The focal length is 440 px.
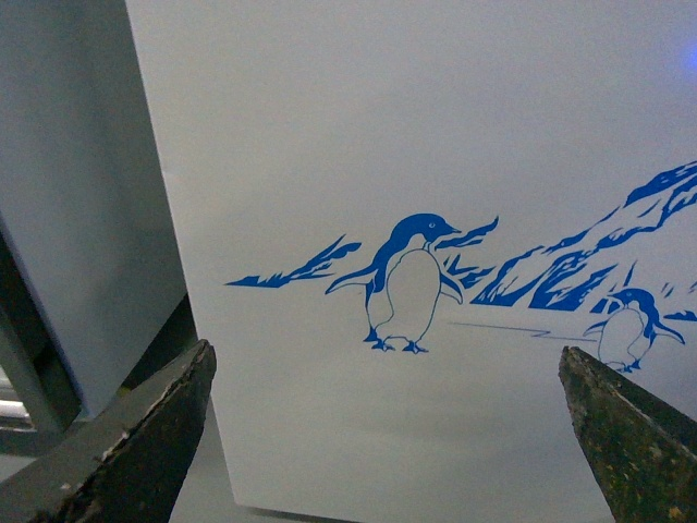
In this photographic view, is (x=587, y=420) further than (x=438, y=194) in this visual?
No

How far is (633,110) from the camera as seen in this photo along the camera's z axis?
232 mm

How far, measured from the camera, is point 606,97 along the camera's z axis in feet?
0.76

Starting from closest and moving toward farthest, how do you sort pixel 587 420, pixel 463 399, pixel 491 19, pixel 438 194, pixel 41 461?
pixel 41 461
pixel 587 420
pixel 491 19
pixel 438 194
pixel 463 399

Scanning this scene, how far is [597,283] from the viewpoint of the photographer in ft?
0.92

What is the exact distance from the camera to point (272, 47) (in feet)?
0.76

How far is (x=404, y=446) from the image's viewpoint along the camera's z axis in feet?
1.23

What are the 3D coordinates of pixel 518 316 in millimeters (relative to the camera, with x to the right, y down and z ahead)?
(117, 33, 296)

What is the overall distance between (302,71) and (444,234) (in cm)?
12.7

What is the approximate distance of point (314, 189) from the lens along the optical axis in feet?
0.87

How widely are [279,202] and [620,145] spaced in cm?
19.9

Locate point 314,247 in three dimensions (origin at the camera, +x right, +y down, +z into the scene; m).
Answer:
(-0.022, -0.013, 0.283)

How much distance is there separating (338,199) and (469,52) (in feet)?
0.35

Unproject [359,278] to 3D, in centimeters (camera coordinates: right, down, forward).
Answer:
(0.8, 0.7, 29.4)

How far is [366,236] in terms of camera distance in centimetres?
27.8

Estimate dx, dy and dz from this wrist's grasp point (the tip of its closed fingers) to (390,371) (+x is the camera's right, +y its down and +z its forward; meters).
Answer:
(0.023, 0.057, 0.230)

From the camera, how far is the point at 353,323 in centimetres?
31.1

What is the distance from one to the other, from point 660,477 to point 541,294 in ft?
0.76

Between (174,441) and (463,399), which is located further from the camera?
(463,399)

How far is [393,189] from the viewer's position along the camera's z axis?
26.2cm

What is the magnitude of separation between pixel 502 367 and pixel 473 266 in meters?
0.09

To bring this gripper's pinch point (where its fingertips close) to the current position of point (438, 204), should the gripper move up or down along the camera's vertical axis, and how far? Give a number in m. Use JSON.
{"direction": "up", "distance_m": 0.060}

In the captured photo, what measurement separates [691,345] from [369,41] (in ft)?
0.95

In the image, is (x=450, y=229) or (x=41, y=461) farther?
(x=450, y=229)

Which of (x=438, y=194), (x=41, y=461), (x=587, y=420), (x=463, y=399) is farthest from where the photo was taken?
(x=463, y=399)

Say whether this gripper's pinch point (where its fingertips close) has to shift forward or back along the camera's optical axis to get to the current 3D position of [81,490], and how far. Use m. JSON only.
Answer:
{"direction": "back", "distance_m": 0.043}

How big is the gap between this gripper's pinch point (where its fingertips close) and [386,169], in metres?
0.17
